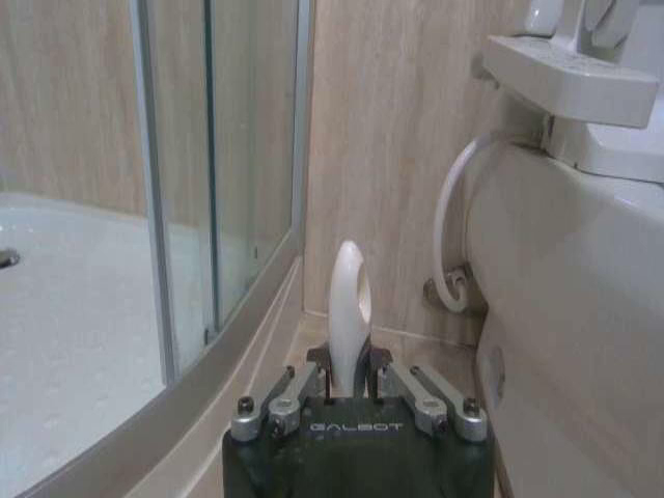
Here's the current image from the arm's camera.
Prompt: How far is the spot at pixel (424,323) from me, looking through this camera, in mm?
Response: Roughly 782 millimeters.

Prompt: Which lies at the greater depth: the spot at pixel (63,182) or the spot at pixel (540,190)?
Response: The spot at pixel (63,182) is the farther one.

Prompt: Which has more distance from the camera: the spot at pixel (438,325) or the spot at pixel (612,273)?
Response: Looks like the spot at pixel (438,325).

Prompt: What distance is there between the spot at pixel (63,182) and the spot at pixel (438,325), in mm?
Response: roughly 990 millimeters

